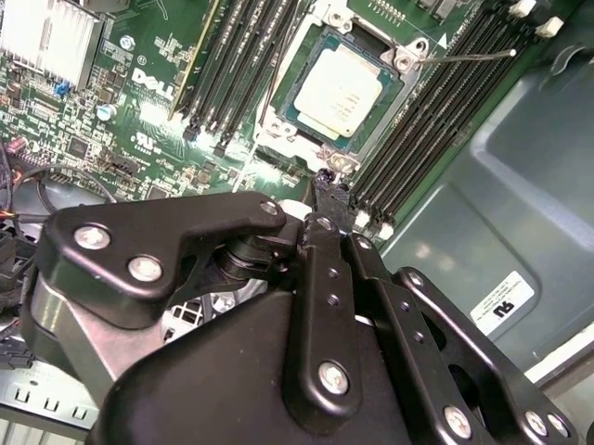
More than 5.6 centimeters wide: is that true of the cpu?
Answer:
no
